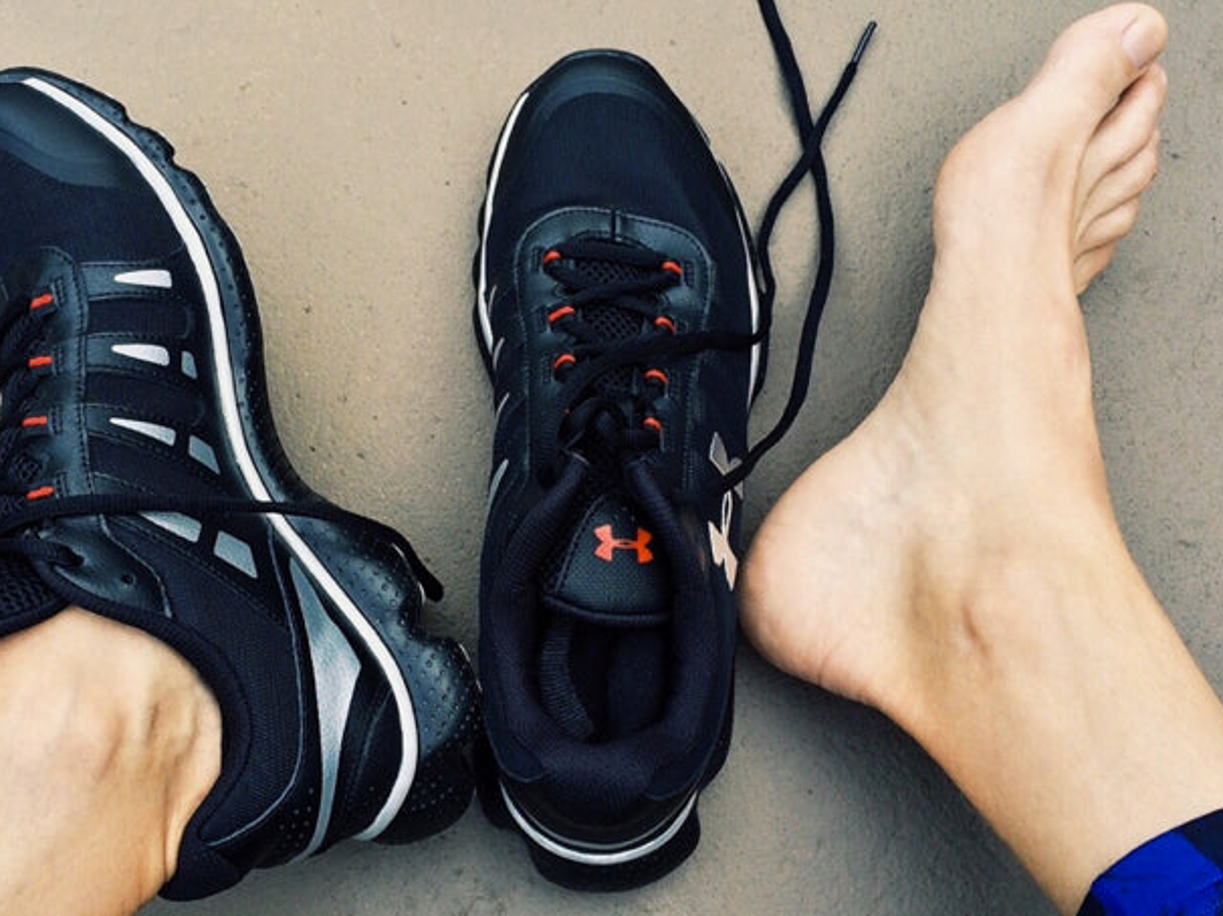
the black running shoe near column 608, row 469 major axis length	27.5 cm.
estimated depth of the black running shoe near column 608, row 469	49.6 cm.
